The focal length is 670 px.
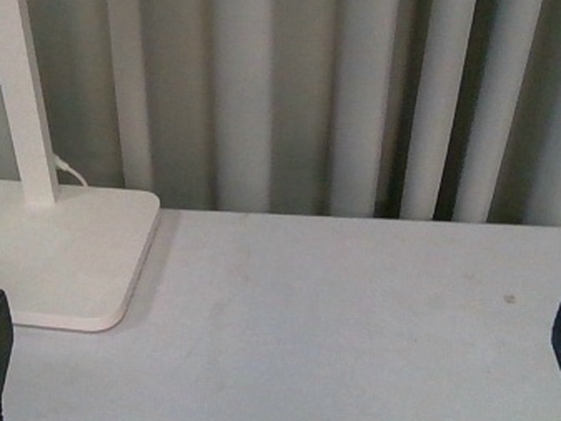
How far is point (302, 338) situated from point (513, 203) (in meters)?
0.282

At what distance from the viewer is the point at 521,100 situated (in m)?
0.598

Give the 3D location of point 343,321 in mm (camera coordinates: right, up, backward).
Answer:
(46, -83, -510)

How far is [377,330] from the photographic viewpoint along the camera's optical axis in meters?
0.504

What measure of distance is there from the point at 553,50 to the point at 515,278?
191mm

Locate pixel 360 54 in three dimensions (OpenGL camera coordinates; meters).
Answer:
(0.067, 0.132, -0.558)

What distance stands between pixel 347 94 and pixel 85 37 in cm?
24.1

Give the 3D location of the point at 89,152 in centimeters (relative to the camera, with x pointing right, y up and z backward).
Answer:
(-19.4, 5.9, -65.5)

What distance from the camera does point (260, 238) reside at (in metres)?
0.595

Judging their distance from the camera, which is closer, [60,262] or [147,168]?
[60,262]

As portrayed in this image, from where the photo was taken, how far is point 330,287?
0.543 meters

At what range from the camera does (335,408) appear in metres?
0.442

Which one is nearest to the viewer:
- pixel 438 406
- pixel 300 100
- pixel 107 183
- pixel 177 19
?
pixel 438 406

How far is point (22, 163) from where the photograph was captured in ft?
1.818

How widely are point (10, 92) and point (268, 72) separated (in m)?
0.217

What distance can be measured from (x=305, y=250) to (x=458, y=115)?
183 millimetres

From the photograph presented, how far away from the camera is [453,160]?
63.2cm

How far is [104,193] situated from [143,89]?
0.348 feet

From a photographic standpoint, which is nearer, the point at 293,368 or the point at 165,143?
the point at 293,368

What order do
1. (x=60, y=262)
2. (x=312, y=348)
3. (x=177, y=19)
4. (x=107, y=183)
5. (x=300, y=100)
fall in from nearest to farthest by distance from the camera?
(x=312, y=348), (x=60, y=262), (x=177, y=19), (x=300, y=100), (x=107, y=183)

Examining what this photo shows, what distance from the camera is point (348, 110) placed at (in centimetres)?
59.5

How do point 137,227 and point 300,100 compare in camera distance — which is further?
point 300,100

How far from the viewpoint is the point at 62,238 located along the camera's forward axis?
1.799 ft
